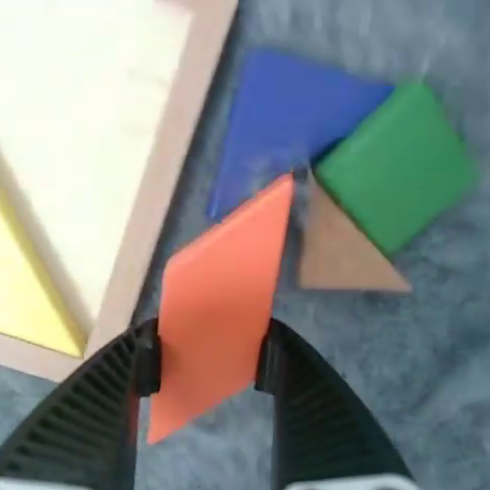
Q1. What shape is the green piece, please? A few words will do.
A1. Roughly a square

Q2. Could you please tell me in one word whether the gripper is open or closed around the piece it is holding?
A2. Closed

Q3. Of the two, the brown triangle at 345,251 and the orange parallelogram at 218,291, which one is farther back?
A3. The brown triangle

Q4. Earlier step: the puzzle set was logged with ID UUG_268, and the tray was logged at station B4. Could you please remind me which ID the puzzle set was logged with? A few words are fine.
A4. UUG_268

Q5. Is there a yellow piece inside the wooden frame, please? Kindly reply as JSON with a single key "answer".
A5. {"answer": "yes"}

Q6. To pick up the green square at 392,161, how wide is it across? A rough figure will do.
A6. Approximately 37 millimeters

